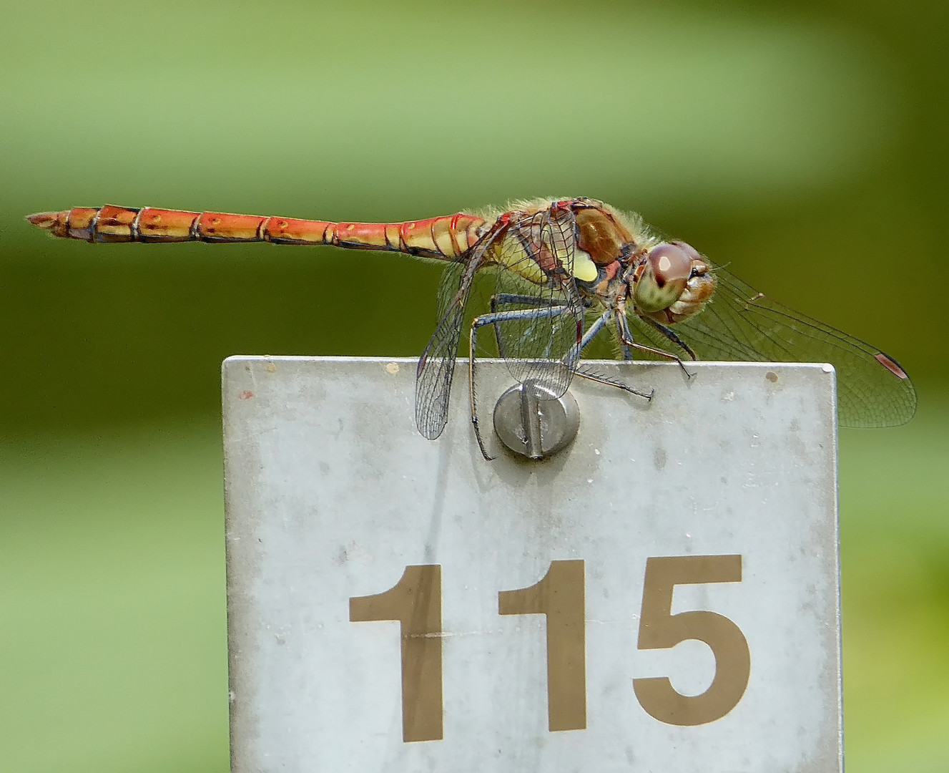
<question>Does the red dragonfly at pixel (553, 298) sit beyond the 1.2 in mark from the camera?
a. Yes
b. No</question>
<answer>a.</answer>
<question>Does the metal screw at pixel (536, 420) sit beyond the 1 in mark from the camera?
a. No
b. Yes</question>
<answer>b.</answer>
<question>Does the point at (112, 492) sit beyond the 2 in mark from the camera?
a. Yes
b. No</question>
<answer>a.</answer>
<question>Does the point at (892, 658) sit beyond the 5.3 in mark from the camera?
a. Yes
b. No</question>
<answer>b.</answer>
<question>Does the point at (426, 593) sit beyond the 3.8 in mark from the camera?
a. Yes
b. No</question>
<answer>b.</answer>
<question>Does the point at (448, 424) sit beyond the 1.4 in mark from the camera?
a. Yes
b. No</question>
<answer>a.</answer>
